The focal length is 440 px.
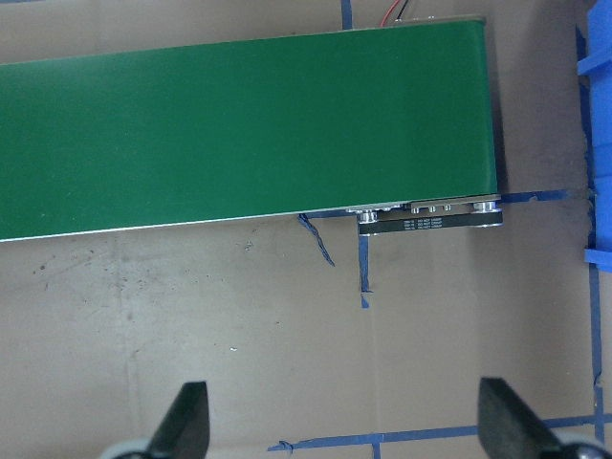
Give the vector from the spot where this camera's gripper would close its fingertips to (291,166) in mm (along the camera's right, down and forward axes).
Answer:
(-26, -112, 223)

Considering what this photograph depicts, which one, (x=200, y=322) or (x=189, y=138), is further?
(x=200, y=322)

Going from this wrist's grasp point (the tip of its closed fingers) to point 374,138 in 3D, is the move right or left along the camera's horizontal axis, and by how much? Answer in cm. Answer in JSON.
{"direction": "right", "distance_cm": 4.5}

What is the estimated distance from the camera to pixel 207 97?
38.1cm

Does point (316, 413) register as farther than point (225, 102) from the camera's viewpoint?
Yes

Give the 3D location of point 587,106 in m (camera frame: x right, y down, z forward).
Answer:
(0.287, -0.126, 0.454)

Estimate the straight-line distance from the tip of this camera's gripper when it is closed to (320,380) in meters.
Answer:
0.320

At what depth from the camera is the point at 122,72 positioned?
379 millimetres

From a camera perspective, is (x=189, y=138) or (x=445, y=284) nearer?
(x=189, y=138)

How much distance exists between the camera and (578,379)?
46.6 cm

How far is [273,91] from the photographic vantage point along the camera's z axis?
1.252 ft

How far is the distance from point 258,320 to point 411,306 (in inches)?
6.27

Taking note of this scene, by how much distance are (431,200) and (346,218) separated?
0.099 metres

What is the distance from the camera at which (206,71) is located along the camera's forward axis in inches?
14.97

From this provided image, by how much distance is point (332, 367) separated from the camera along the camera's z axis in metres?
0.463

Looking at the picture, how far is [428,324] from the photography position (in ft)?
1.518

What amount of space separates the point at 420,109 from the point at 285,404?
321mm

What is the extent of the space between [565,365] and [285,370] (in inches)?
11.58

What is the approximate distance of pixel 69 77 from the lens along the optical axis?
379 mm

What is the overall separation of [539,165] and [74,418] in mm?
550

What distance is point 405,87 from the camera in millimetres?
383

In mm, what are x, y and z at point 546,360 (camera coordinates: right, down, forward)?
(250, 138, 465)

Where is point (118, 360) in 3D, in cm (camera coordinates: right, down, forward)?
(-19.7, 13.6, 46.1)

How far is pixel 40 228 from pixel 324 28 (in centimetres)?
32.7

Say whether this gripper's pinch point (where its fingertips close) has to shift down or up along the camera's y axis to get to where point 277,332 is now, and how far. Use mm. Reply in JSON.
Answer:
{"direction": "down", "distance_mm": 49}
